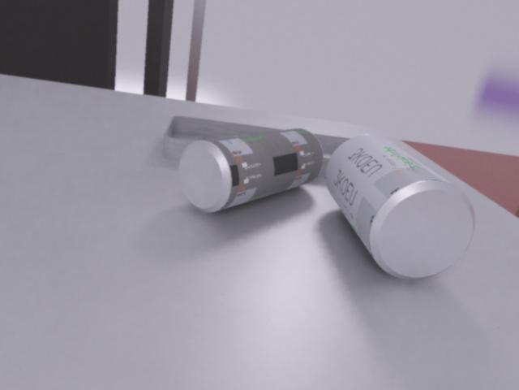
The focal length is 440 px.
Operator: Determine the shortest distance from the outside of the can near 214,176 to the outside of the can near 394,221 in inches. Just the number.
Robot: 0.7
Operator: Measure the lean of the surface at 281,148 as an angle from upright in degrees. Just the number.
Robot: 47
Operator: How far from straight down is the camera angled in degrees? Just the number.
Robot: 70
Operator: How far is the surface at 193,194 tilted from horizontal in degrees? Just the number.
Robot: 90
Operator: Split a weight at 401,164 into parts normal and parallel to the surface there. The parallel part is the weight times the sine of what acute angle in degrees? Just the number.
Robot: 14
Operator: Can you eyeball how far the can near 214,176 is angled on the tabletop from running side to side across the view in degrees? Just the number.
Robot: 51
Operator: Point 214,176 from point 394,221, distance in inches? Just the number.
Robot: 4.9
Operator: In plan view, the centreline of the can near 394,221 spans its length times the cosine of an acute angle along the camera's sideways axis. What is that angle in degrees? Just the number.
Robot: 84
